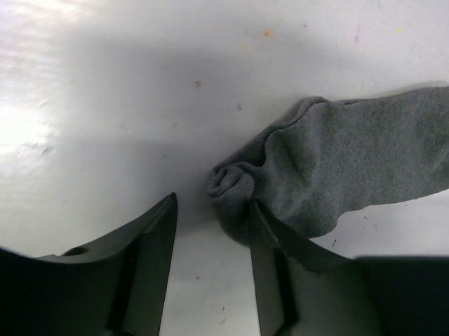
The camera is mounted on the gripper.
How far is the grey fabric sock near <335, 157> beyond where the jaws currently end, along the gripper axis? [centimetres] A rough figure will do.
4 cm or so.

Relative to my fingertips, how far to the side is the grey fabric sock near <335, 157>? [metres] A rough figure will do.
From here, 0.08 m to the right.

